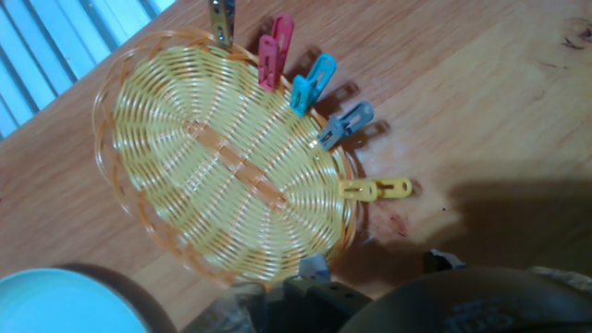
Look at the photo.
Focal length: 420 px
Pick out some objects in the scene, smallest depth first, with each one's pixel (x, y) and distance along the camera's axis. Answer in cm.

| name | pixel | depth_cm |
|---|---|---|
| yellow clothespin | [372, 190] | 23.2 |
| cyan clothespin | [336, 129] | 24.3 |
| cyan clothespin | [306, 92] | 24.7 |
| pink clothespin | [274, 49] | 25.3 |
| oval wicker basket | [217, 166] | 32.8 |
| light blue plate | [43, 300] | 35.9 |

